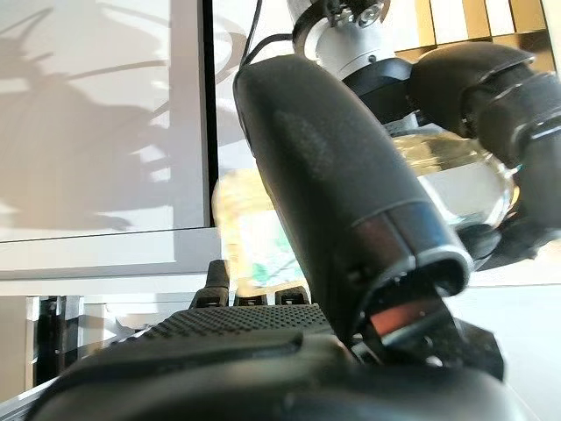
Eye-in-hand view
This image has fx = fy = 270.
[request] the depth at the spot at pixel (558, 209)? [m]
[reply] 0.117
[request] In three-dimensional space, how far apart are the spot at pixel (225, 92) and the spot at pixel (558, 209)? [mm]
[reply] 285
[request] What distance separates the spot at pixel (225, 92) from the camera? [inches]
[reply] 11.6
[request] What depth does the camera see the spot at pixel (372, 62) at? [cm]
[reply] 18.1
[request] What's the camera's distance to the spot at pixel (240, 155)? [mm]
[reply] 287
